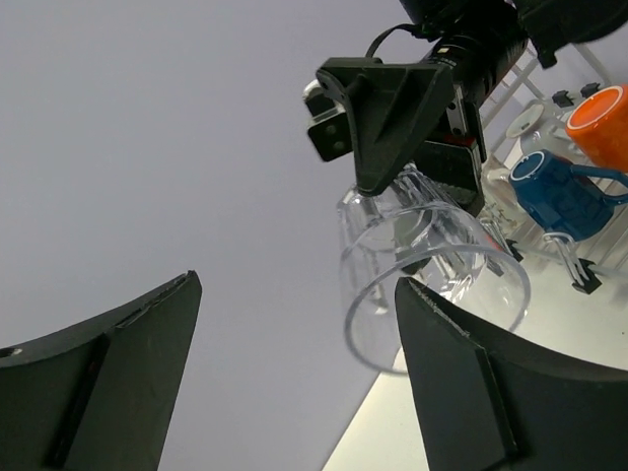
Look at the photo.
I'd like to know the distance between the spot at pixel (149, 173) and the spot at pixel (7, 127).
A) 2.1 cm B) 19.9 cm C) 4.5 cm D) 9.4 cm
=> B
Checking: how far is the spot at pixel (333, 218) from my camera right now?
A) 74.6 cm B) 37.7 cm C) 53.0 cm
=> A
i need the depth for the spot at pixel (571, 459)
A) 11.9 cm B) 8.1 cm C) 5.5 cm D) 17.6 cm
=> C
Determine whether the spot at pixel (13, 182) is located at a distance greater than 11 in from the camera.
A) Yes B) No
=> A
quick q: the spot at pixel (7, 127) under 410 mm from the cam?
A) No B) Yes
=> A
